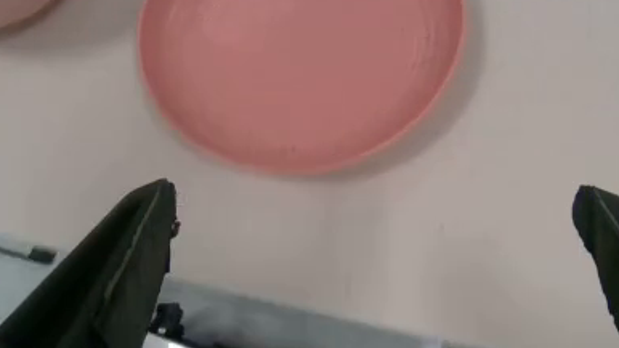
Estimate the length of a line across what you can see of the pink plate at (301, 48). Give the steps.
Real size ~ 18.0 cm
Edge pixels: (140, 48), (459, 48)
Size in pixels = 459 - 140 = 319 px
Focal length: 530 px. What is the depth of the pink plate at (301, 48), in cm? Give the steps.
Distance = focal length * real size / size in pixels = 530 * 18.0 / 319 = 29.9 cm
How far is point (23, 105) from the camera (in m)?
0.307
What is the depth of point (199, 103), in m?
0.299
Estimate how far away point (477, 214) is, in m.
0.272
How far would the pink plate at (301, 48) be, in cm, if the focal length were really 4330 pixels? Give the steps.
Distance = focal length * real size / size in pixels = 4330 * 18.0 / 319 = 244.3 cm
